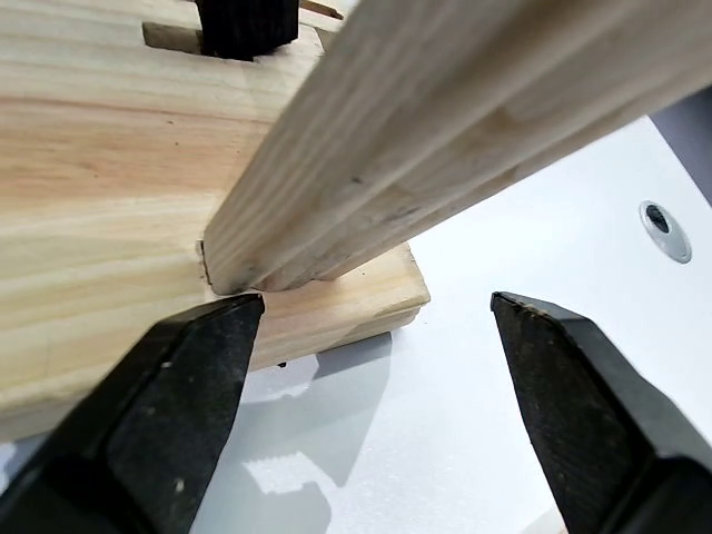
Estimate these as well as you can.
i need the depth for the spot at pixel (359, 383)
Reply in plain English.
Answer:
The distance between the lens and the spot at pixel (359, 383) is 0.141 m.
At what distance from the camera does the spot at pixel (191, 416) appear? Reply in plain English.
Answer:
The spot at pixel (191, 416) appears at a camera distance of 0.066 m.
Roughly how far is the spot at pixel (359, 383) from the spot at pixel (433, 353) in the actual scene? Reply in plain English.
Answer:
The direct distance between the spot at pixel (359, 383) and the spot at pixel (433, 353) works out to 0.039 m.
How long would a straight line from the spot at pixel (653, 398) to the spot at pixel (433, 201) be? Reply in plain English.
Answer:
The distance of the spot at pixel (653, 398) from the spot at pixel (433, 201) is about 0.050 m.
Need to know how much deeper the spot at pixel (433, 353) is than the spot at pixel (249, 119). Reply in plain English.
Answer:
The camera's distance to the spot at pixel (433, 353) is greater than its distance to the spot at pixel (249, 119) by 0.022 m.
how far away is the spot at pixel (190, 486) from the camera in this shot
Reply in plain English.
Answer:
Along the camera's viewing axis, the spot at pixel (190, 486) is 0.066 m out.
